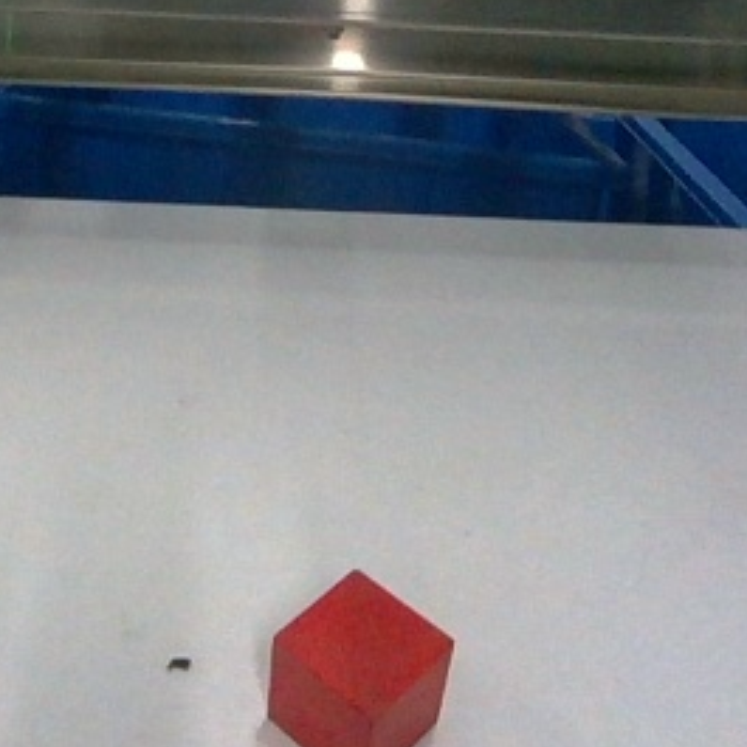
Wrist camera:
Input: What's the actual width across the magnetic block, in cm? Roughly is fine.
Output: 4cm
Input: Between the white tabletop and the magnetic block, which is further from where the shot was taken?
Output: The white tabletop
